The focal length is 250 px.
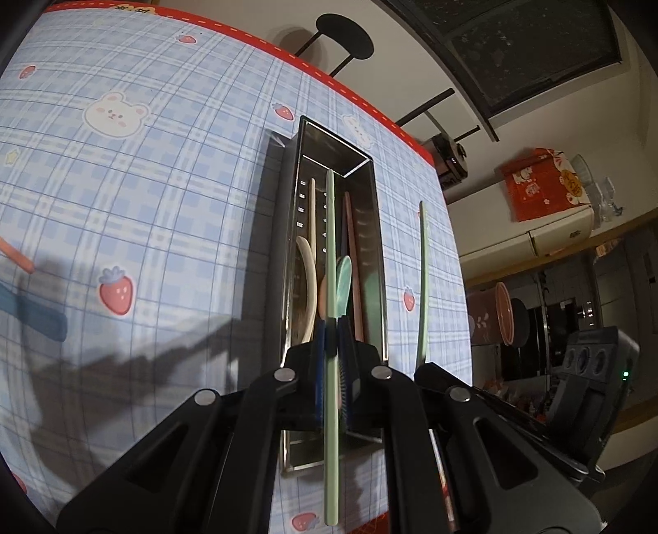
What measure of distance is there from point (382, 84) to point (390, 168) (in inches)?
38.71

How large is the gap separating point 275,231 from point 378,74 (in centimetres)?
119.5

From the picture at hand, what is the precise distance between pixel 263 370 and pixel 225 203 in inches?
5.04

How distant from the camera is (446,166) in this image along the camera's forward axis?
3.472 feet

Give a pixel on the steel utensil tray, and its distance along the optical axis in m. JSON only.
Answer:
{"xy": [372, 231], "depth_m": 0.231}

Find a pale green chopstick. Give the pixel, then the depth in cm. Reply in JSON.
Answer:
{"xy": [330, 247], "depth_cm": 14.6}

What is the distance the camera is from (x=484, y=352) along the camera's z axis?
257.3 centimetres

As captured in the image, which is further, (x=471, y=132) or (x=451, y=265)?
(x=471, y=132)

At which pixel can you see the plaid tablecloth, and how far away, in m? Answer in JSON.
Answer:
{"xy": [144, 184], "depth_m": 0.141}

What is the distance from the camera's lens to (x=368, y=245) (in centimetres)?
23.1

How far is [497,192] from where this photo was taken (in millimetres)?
1431

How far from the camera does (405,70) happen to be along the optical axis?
35.83 inches

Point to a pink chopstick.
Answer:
(16,255)

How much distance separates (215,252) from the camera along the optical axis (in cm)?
16.7

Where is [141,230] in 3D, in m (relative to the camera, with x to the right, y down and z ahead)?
(-0.124, -0.022, 0.134)

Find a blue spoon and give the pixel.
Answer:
(36, 316)

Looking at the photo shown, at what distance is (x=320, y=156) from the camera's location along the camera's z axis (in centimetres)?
25.5

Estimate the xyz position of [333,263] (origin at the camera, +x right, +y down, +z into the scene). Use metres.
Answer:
(0.003, 0.000, 0.143)

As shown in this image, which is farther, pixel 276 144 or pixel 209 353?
pixel 276 144

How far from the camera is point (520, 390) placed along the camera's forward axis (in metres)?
2.246

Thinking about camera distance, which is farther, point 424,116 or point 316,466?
point 424,116

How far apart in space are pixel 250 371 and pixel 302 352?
3.48 inches
